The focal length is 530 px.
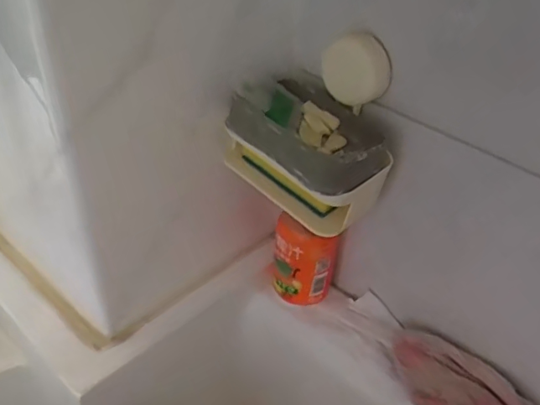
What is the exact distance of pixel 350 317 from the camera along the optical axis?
1.866 ft

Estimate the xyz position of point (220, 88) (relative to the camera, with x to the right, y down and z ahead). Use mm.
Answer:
(-43, -98, 463)

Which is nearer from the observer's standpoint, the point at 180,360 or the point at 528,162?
the point at 528,162

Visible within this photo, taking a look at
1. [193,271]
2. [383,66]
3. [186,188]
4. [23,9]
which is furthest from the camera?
[193,271]

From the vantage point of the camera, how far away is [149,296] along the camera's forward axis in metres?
0.52

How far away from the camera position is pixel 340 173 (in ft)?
1.32

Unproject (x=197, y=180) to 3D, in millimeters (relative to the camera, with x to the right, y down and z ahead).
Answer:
(-67, -20, 493)

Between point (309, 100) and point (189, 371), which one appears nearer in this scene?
point (309, 100)

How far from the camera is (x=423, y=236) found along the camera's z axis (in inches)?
19.99

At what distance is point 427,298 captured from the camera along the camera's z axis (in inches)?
20.92

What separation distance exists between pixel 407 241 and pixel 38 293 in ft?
1.25

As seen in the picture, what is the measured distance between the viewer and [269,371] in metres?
0.60

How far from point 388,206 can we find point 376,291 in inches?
4.16

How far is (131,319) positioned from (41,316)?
0.10 metres

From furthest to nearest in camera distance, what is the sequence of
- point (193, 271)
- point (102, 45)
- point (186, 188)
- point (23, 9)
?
point (193, 271) → point (186, 188) → point (102, 45) → point (23, 9)

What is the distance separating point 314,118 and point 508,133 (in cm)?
19.3

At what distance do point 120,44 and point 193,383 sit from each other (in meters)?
0.46

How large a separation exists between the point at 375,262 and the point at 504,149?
0.552ft

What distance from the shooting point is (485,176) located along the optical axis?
1.406ft

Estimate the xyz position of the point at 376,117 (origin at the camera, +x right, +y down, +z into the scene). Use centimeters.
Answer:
(9.5, -7.6, 47.6)

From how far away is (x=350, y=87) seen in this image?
44.8cm

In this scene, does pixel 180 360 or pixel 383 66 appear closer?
pixel 383 66

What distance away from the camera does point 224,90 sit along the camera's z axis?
1.521 ft
